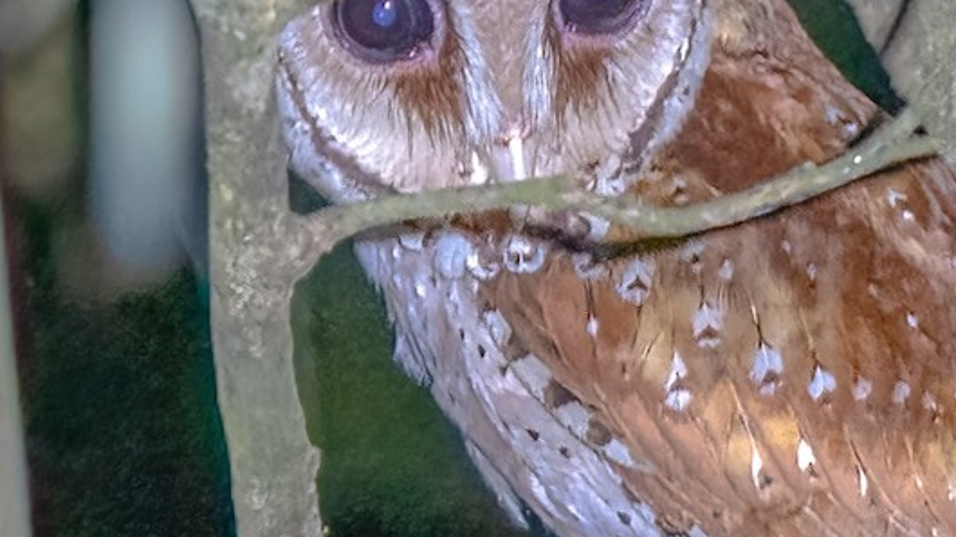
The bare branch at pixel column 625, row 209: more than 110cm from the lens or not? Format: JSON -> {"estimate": false}
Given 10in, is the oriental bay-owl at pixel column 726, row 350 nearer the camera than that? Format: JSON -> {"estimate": false}
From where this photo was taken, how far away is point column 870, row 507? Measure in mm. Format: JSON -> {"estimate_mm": 601}
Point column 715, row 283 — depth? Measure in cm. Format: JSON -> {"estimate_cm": 60.0}
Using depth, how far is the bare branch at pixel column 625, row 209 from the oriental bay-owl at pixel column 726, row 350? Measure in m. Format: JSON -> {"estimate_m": 0.160}
